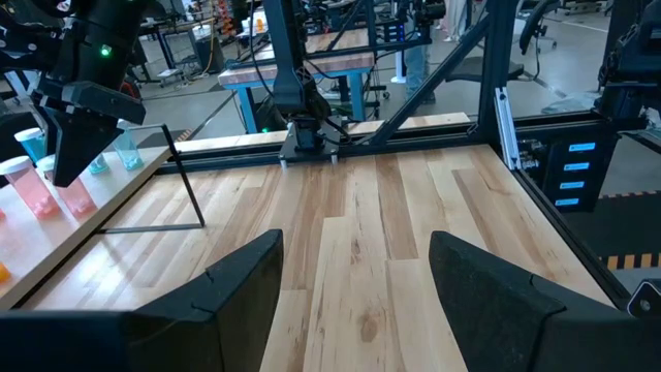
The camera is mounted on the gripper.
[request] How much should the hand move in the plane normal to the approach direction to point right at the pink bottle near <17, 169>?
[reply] Left by 12.7 in and down by 1.5 in.
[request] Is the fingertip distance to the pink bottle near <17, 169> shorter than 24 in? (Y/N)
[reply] Y.
